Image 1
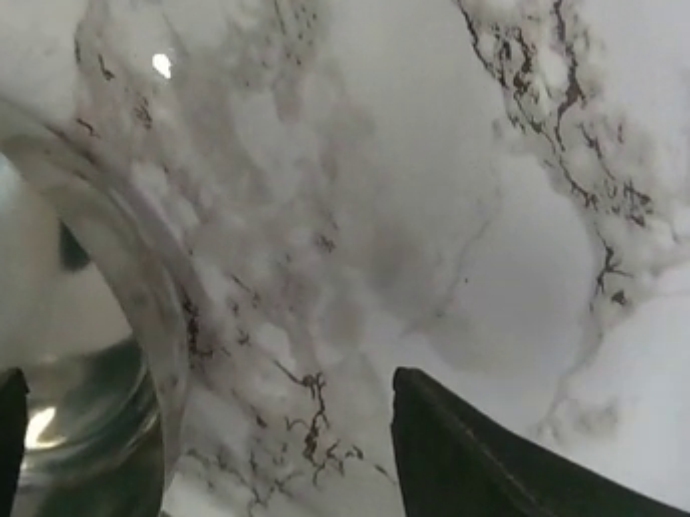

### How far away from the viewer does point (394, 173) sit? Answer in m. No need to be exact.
0.15 metres

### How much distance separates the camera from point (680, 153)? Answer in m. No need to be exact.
0.15 metres

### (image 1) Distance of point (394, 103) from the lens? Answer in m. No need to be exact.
0.14 metres

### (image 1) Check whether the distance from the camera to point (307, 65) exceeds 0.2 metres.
nope

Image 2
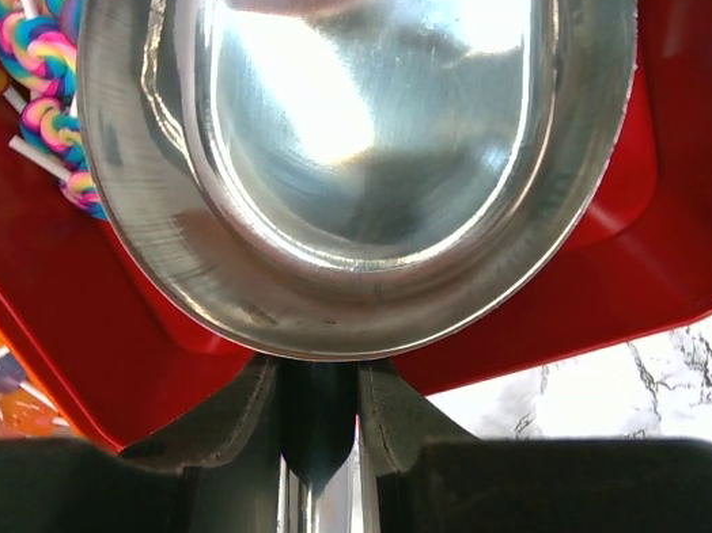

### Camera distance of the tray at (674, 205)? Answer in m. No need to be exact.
0.17 metres

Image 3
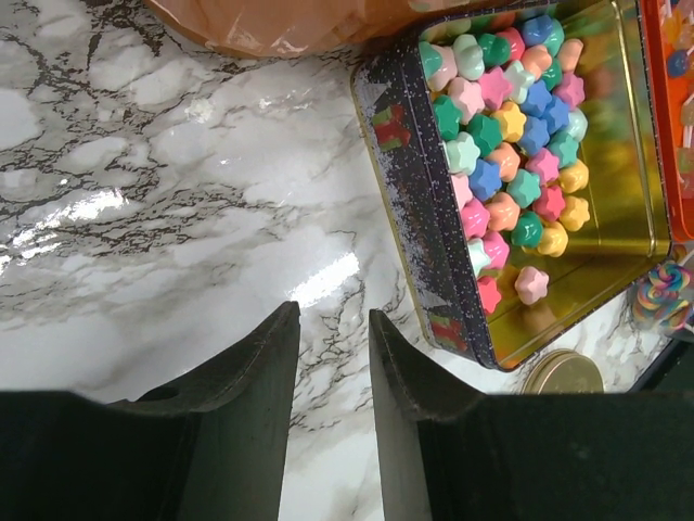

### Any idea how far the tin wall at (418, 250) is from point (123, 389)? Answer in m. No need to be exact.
0.15 metres

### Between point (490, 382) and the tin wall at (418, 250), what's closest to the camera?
the tin wall at (418, 250)

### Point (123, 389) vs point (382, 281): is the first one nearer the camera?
yep

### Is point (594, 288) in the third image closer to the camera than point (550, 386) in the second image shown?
nope

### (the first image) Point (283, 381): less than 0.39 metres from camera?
yep

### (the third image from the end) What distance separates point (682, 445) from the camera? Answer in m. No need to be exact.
0.19 metres

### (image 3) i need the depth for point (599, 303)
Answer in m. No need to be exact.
0.24 metres

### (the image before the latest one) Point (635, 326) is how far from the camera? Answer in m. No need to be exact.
0.16 metres

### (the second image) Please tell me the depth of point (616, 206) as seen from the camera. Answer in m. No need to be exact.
0.17 metres

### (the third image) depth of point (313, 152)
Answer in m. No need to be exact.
0.21 metres

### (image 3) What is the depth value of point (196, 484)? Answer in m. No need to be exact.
0.06 metres

